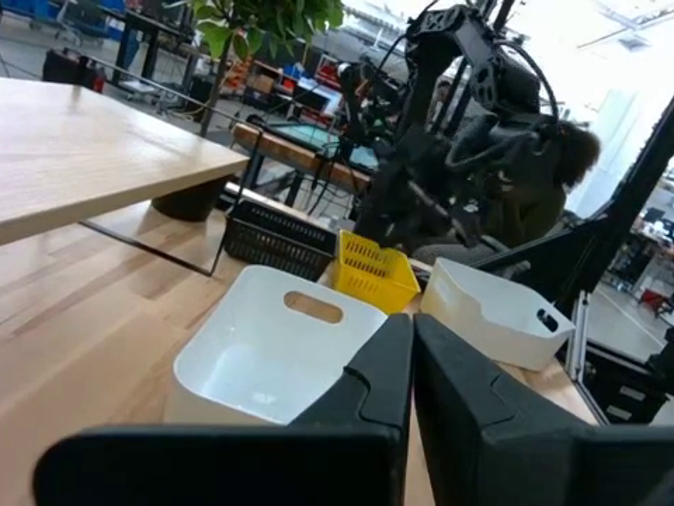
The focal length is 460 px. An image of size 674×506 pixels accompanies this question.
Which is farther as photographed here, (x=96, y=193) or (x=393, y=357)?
(x=96, y=193)

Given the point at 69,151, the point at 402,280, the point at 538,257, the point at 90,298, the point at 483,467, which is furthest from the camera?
the point at 538,257

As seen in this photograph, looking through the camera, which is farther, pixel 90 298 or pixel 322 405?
pixel 90 298

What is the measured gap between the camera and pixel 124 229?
586 millimetres

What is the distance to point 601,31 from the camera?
3.777 metres

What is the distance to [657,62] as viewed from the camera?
3.655 m

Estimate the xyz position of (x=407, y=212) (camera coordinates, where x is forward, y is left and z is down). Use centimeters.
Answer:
(66.6, -10.6, -5.9)

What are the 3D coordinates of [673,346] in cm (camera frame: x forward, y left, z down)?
(78.9, -62.8, 17.4)

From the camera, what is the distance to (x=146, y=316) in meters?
0.434

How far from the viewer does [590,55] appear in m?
3.863

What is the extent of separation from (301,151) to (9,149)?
65.61 inches

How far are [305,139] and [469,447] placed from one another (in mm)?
2059

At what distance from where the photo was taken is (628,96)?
3.781 metres

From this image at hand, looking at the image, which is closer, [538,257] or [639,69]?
[538,257]

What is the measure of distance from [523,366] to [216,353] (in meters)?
0.452

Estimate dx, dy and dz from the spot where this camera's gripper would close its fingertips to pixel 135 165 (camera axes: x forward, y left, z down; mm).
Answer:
(236, 165, -84)

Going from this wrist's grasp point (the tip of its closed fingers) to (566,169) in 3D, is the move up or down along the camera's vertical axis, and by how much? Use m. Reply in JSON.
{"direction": "up", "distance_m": 0.115}

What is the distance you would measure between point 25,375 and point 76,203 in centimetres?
15.0

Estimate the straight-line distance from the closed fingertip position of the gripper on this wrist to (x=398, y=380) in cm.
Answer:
3.8

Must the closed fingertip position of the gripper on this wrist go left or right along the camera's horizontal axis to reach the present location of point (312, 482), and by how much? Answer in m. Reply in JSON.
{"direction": "left", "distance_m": 0.022}

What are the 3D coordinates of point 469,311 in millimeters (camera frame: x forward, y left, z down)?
(589, -176, 77)

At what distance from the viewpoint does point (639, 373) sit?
0.776 metres

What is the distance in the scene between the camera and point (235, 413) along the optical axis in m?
0.243

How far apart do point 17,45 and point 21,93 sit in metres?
4.985

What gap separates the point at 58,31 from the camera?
171.49 inches

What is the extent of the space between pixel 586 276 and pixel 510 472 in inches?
31.81

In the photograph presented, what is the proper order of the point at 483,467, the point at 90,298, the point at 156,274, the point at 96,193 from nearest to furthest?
the point at 483,467, the point at 96,193, the point at 90,298, the point at 156,274
